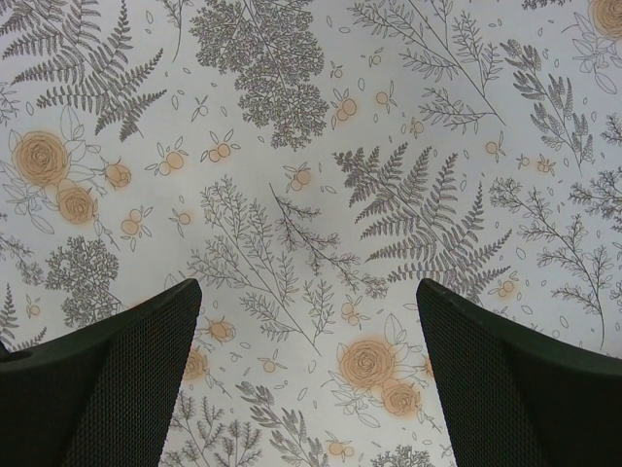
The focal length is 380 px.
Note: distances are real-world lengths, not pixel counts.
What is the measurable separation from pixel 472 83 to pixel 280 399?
0.280 m

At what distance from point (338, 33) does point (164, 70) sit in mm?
126

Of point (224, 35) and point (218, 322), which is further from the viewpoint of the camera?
point (218, 322)

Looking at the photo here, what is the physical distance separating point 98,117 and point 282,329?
0.207 meters

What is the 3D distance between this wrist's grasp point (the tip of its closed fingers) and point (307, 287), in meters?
0.144

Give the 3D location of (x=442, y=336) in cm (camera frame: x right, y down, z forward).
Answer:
(4.2, 3.1, 12.1)

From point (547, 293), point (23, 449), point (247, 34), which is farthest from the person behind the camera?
point (547, 293)

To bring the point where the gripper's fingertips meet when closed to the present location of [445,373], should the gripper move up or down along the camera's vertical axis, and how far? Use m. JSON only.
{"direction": "down", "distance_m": 0.023}

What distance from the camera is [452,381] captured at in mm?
112

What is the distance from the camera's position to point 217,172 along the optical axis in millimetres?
280

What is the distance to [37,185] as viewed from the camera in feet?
0.921

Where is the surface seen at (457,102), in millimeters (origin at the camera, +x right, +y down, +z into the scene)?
(105, -97, 273)

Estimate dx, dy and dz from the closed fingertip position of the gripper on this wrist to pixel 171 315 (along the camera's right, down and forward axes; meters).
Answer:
(-0.042, 0.005, -0.030)

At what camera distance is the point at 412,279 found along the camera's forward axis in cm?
29.2

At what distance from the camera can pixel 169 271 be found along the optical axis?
290 mm

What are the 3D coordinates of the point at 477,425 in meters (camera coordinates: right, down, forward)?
(0.042, 0.047, 0.095)

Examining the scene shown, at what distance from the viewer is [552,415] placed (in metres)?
0.065

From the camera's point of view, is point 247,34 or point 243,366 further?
point 243,366

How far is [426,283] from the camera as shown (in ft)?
0.467

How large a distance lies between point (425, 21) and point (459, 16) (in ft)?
0.079

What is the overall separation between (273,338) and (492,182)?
0.203 meters

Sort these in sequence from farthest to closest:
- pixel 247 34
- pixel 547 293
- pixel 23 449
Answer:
pixel 547 293 > pixel 247 34 > pixel 23 449

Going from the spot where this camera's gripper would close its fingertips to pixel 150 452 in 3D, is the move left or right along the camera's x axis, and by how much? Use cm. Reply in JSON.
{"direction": "left", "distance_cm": 4.3}

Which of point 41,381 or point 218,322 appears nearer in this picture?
point 41,381

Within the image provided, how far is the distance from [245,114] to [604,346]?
33.2cm

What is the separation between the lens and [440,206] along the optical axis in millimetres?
284

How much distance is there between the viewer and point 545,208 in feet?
0.933
